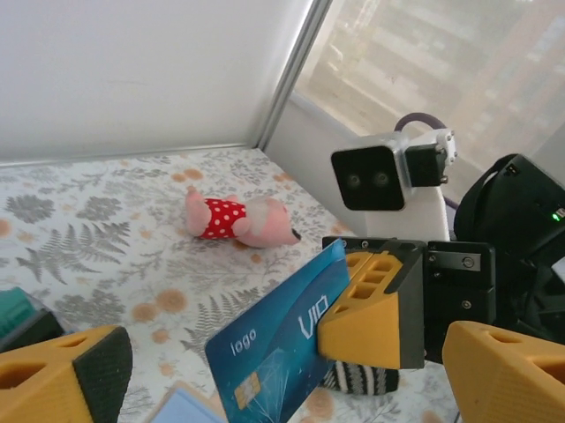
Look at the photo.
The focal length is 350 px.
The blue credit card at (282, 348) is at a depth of 134 mm.
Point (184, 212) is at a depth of 628 mm.
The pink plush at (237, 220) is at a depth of 568 mm.
